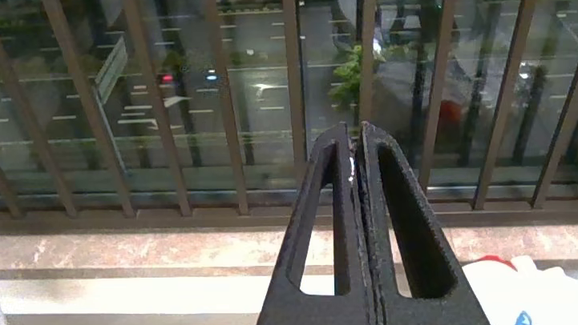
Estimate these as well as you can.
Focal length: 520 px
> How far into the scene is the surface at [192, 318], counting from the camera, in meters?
Roughly 1.303 m.
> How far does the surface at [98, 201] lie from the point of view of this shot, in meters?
Roughly 1.194 m.
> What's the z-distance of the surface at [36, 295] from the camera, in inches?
Roughly 50.4 in.
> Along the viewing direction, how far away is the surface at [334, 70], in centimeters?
Roughly 93.4 cm.
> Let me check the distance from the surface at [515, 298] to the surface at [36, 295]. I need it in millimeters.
Roughly 1074 mm.
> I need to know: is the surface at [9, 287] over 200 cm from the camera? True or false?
False.
